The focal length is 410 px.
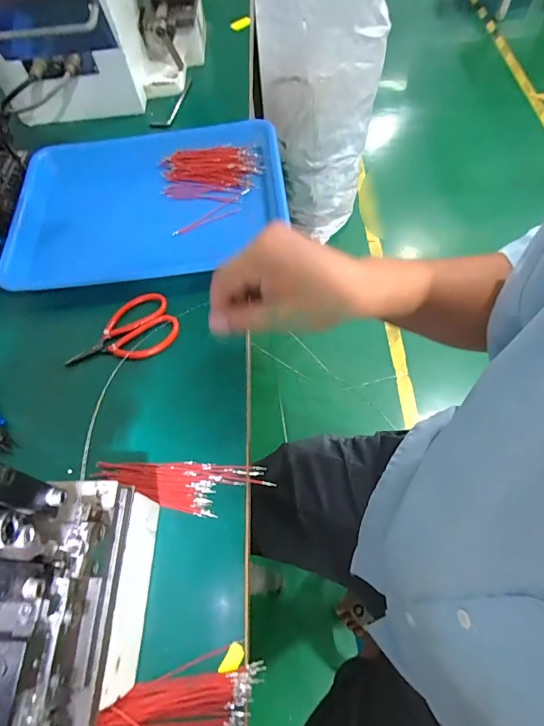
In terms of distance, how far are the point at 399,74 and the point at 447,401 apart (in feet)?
6.630

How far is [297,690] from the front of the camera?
848 millimetres

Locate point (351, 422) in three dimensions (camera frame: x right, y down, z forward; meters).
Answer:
(0.219, 0.164, 1.128)

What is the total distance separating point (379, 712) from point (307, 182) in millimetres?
1310

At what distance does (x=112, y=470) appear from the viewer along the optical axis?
362mm

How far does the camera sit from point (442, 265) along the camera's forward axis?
0.354 metres

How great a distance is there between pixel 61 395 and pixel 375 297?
1.032 ft

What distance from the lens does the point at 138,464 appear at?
0.363m

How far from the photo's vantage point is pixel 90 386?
0.407 m

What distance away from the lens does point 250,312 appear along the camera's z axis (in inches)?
12.04

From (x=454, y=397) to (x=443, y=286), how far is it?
87.2 centimetres

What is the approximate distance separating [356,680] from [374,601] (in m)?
0.187

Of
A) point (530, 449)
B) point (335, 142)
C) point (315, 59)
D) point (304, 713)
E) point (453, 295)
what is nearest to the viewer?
point (530, 449)

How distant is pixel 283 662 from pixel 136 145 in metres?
1.005

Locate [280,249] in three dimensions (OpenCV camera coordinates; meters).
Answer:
(0.006, -0.077, 0.280)

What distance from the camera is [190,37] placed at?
644 mm

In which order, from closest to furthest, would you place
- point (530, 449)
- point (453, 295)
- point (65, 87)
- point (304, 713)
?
point (530, 449)
point (453, 295)
point (65, 87)
point (304, 713)

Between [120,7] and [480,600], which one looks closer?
[480,600]

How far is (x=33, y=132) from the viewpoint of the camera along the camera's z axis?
2.072ft

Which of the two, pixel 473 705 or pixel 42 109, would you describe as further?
pixel 42 109

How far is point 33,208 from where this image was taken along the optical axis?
49.8 cm

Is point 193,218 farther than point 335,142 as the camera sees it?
No

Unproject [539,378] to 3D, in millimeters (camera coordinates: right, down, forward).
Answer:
(161, 9, 248)
